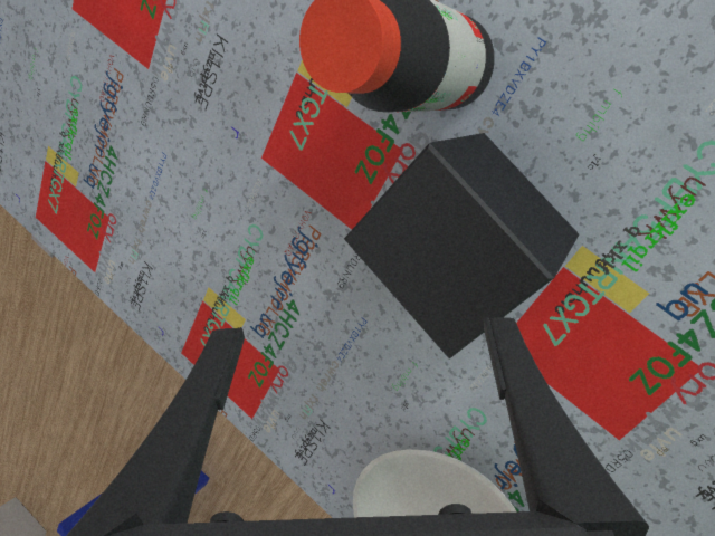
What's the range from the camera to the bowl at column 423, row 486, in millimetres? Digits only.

320

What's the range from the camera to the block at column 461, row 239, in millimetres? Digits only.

189

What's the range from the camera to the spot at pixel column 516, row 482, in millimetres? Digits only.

291

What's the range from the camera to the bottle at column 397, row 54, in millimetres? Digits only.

165

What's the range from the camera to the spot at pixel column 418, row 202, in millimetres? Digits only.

194

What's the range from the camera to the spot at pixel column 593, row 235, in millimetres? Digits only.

234

